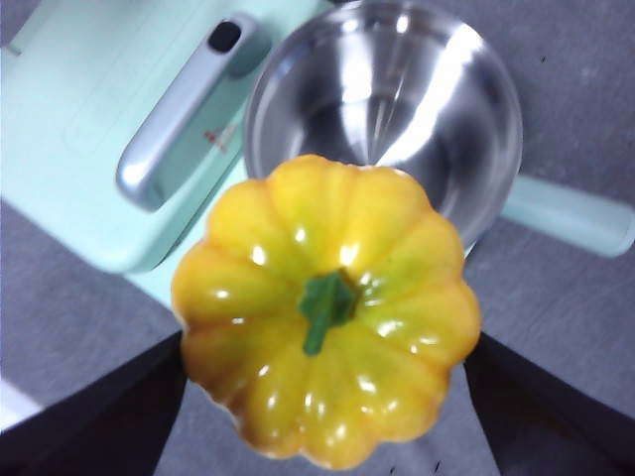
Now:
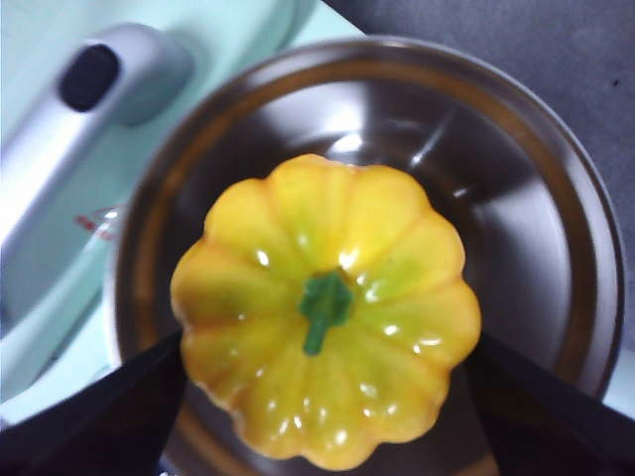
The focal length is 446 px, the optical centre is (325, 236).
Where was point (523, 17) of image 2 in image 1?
[475, 22]
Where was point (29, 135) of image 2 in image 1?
[192, 69]
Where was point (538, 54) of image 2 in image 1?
[487, 44]
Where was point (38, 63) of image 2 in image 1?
[181, 47]
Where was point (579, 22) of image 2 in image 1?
[514, 22]
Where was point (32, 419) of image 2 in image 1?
on the gripper
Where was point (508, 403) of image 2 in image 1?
on the gripper
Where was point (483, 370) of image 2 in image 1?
on the gripper
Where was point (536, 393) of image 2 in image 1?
on the gripper
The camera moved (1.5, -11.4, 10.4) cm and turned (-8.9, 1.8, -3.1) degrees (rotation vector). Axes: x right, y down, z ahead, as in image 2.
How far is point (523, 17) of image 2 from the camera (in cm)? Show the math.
Same point in image 1: (475, 22)
Lens distortion: small
Without the rotation = (475, 22) rotated by (8.9, -1.8, 3.1) degrees = (487, -59)
Parallax in y = -59 − 17 = -76 px
Pixels from centre = -59 − 236 = -295 px
Depth = (focal length × move down − pixels from centre × move ahead) ÷ parallax = (446 × (-11.4) − (-295) × 10.4) ÷ (-76) = (-5084.4 − (-3068)) ÷ (-76) = -2016.4 ÷ (-76) = 26.5 cm
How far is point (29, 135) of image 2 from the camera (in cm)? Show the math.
Same point in image 1: (192, 69)
Lens distortion: small
Without the rotation = (192, 69) rotated by (8.9, -1.8, 3.1) degrees = (178, -26)
Parallax in y = -26 − 135 = -161 px
Pixels from centre = -26 − 236 = -262 px
Depth = (focal length × move down − pixels from centre × move ahead) ÷ parallax = (446 × (-11.4) − (-262) × 10.4) ÷ (-161) = (-5084.4 − (-2724.8)) ÷ (-161) = -2359.6 ÷ (-161) = 14.7 cm
